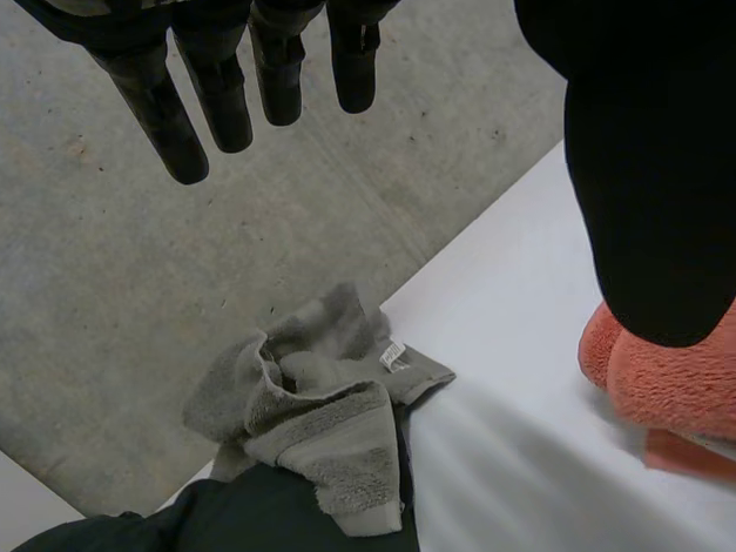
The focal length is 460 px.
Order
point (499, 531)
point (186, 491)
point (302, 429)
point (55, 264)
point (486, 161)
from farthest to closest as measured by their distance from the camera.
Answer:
1. point (486, 161)
2. point (55, 264)
3. point (186, 491)
4. point (302, 429)
5. point (499, 531)

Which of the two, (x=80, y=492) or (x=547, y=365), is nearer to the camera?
(x=547, y=365)

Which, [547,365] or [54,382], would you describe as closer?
[547,365]

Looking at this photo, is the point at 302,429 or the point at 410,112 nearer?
the point at 302,429

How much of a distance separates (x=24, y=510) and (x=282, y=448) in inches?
15.23

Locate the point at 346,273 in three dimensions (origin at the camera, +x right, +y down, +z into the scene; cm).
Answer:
(-3.0, -0.4, 66.0)

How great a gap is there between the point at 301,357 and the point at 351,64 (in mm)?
379

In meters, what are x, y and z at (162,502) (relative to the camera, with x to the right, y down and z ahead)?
(-0.282, 0.311, 0.626)

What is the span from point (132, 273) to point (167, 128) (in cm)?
53.7

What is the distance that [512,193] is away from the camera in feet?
2.205

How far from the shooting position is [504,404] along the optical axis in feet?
1.001

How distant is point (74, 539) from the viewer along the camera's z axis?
1.178ft

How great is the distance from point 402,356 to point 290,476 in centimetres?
14.7

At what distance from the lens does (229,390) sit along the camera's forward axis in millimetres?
472

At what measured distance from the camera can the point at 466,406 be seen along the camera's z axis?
331 mm

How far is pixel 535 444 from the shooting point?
0.260 m

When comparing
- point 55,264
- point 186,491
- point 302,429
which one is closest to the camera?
point 302,429

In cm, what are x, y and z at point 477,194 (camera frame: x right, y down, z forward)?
(16.5, -12.3, 69.7)

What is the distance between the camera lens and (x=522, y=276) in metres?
0.435

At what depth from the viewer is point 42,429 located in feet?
1.913

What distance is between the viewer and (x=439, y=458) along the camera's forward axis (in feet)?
0.999

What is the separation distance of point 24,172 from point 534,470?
63.2 centimetres

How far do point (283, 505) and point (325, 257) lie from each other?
0.371 metres
